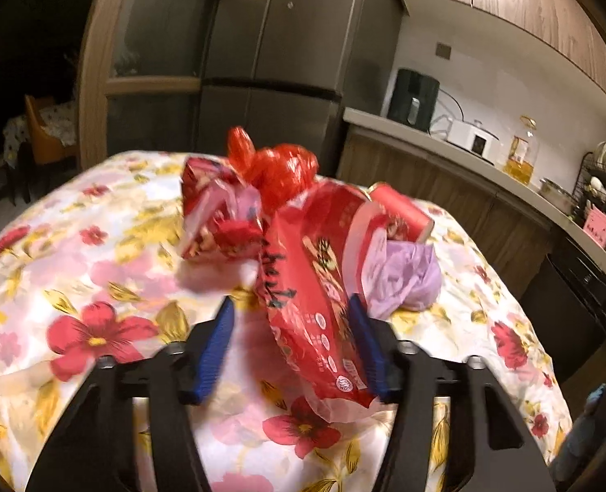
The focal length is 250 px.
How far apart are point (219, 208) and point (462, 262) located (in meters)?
0.364

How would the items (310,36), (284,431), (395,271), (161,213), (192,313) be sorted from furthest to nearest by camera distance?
(310,36), (161,213), (395,271), (192,313), (284,431)

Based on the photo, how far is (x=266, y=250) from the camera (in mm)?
126

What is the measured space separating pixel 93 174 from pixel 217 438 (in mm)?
423

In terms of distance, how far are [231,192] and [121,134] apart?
1.059m

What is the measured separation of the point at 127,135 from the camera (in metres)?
0.821

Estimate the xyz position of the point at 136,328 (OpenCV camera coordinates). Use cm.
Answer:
(-9.8, 5.0, 11.7)

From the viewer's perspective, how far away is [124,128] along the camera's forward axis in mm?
790

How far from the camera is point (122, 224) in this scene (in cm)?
20.1

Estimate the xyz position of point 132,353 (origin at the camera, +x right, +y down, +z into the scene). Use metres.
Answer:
(-0.092, 0.060, 0.102)

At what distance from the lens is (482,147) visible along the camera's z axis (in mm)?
788

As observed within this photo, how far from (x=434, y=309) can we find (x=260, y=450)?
0.619 ft

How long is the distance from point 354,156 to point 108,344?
940mm

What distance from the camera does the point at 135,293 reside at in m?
0.143

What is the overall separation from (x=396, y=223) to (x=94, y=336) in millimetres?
298

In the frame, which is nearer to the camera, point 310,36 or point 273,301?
point 273,301

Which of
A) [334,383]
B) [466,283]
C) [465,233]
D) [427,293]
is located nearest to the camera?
[334,383]

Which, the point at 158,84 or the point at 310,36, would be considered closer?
the point at 310,36

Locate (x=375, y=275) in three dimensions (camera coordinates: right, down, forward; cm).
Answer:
(5.4, 2.2, 17.7)

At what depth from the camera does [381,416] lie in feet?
0.413

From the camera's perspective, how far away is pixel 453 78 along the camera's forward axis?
0.931m

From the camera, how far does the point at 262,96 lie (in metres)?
0.823
